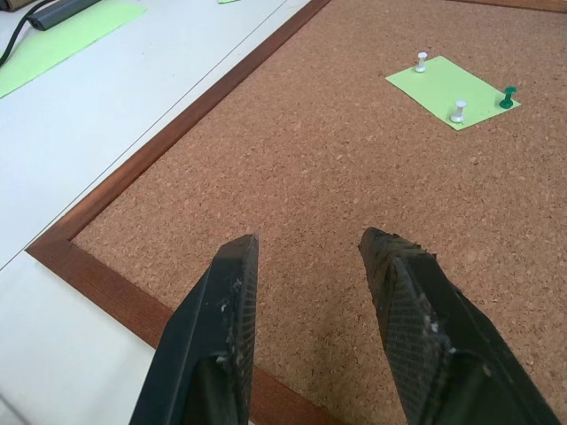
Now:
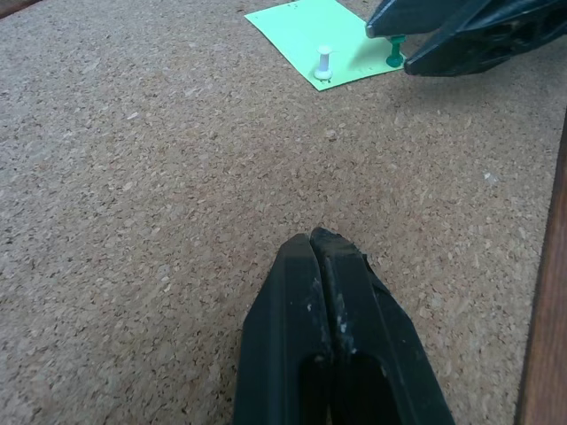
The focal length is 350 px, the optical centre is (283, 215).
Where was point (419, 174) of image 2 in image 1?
[541, 182]
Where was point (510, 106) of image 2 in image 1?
out of view
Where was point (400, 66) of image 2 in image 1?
[511, 107]
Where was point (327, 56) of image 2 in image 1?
[462, 107]
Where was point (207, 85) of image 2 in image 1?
[379, 132]
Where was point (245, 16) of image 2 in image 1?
[386, 78]
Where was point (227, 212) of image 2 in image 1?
[422, 213]
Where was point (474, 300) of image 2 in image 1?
out of view
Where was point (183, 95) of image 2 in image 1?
[366, 140]
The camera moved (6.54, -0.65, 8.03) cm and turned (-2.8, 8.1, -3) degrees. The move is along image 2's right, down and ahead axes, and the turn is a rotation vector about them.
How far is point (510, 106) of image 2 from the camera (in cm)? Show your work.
Same point in image 1: out of view, so can't triangulate
Depth by eye ≈ 14.6 cm
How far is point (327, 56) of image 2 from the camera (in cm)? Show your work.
Same point in image 1: (462, 107)
Lens distortion: small
With the camera's turn undone = (462, 107) rotated by (2.8, -8.1, 3) degrees = (411, 103)
Shift in x = 411 - 327 = 84 px
Pixels from centre = 411 - 283 = 128 px
Depth = (focal length * move right - pixels from centre * move ahead) / shift = (350 * 6.54 - 128 * 8.03) / 84 = (2289 - 1027.84) / 84 = 1261.16 / 84 = 15.0 cm
